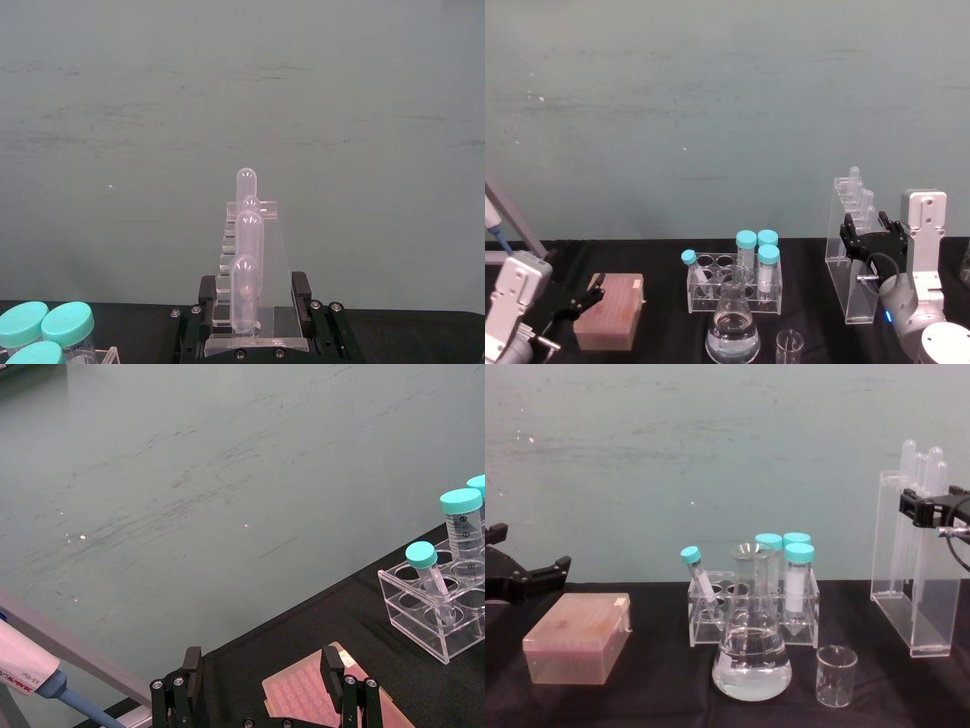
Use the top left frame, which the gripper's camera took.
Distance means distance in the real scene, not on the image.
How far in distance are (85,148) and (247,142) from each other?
1.099 ft

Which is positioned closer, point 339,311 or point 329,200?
point 339,311

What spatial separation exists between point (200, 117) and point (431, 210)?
0.527 metres

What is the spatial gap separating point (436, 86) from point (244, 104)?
352 mm

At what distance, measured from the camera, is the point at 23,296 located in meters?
0.770

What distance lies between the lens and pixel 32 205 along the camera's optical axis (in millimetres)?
664

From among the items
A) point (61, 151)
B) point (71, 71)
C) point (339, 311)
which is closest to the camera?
point (339, 311)

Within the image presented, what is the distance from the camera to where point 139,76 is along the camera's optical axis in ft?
1.804

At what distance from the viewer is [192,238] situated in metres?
0.691

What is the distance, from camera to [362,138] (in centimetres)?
57.8

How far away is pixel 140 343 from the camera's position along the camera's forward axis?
1.147 feet

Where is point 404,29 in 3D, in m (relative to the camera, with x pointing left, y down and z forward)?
(-0.282, -0.264, 0.508)

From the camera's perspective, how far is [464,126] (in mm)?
567

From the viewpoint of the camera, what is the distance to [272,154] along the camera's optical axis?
23.57 inches

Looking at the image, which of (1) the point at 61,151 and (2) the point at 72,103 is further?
(1) the point at 61,151

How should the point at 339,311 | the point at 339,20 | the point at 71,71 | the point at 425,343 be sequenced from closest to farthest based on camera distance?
1. the point at 339,311
2. the point at 425,343
3. the point at 339,20
4. the point at 71,71

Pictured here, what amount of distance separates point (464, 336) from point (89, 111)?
0.687 metres

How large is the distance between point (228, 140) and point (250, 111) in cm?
7.1

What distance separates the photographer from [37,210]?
668mm

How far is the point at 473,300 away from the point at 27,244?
1099mm

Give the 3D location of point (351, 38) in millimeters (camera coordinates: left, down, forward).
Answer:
(-191, -251, 515)

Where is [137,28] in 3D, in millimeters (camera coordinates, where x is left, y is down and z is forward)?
(181, -270, 518)

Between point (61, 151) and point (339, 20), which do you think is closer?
point (339, 20)
